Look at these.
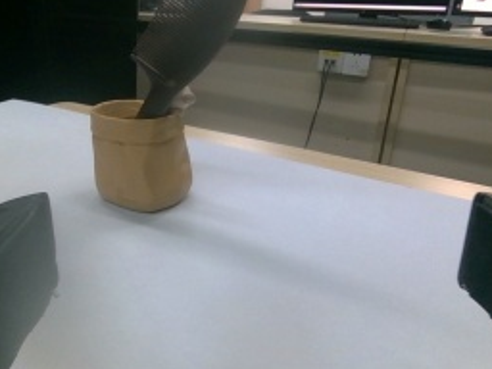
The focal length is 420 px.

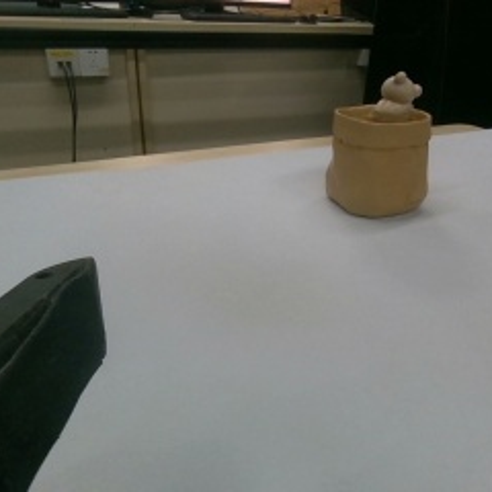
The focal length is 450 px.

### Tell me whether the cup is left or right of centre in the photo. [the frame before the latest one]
left

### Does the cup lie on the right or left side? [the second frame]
right

